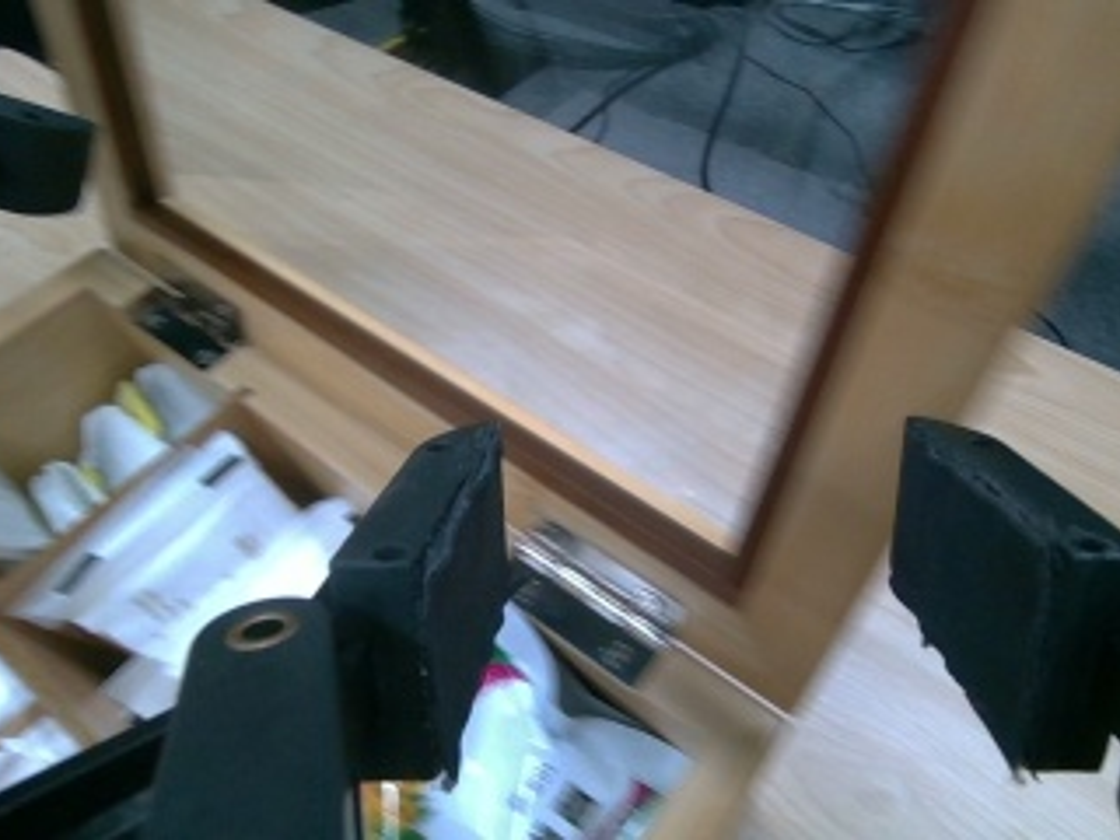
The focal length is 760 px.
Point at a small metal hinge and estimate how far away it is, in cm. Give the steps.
Location: (582, 593)
Edges: (561, 635), (612, 559)
Size in pixels = √((612 - 561)² + (635 - 559)²) = 92 px
True size ≈ 1.9 cm
Distance from the camera = focal length · true size / size in pixels = 760 · 1.9 / 92 = 15.7 cm
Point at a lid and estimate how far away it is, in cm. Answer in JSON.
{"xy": [698, 362], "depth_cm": 28.6}
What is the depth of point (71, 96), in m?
0.190
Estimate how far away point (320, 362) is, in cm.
18.4
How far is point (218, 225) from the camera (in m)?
0.203
